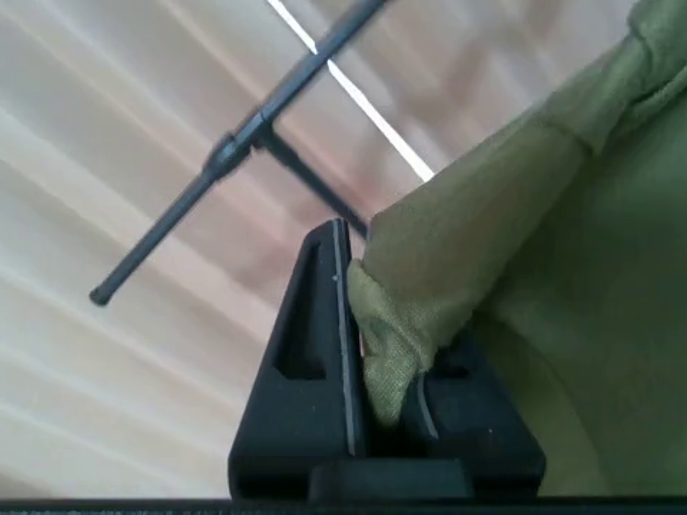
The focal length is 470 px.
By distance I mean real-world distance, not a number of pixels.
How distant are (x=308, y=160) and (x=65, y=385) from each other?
28.33 inches

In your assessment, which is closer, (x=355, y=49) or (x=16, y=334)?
(x=355, y=49)

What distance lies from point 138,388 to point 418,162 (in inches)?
29.62

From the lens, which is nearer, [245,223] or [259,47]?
[259,47]

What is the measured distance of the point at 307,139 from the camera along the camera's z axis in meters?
0.79

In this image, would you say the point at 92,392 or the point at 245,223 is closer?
the point at 245,223

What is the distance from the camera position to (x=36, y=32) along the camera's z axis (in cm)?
61.8

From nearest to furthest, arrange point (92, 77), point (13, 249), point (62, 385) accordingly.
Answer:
point (92, 77)
point (13, 249)
point (62, 385)

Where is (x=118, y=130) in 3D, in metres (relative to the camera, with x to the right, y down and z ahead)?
(-0.348, -0.195, 0.709)

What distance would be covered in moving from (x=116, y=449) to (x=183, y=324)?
46.0 centimetres

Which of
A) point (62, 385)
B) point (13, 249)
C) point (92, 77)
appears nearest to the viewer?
point (92, 77)

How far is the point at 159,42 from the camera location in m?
0.66

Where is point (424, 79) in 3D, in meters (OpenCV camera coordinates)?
(0.127, -0.284, 0.758)

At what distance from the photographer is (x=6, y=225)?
773 millimetres

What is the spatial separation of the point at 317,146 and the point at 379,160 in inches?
4.32

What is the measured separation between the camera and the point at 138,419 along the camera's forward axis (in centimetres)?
106.4

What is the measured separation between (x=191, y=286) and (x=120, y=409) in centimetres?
39.4

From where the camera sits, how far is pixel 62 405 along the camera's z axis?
1.02 metres

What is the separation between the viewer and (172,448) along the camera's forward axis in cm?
114.4

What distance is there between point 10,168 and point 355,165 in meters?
0.56

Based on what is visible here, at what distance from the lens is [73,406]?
1023 millimetres

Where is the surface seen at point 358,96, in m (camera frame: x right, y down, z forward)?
(0.021, -0.251, 0.738)

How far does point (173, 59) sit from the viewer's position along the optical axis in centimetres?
67.5
